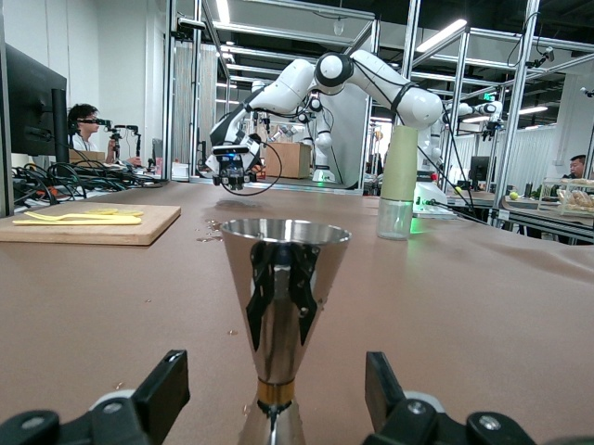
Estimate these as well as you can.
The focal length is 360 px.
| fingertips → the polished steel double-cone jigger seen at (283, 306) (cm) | 5.9 |
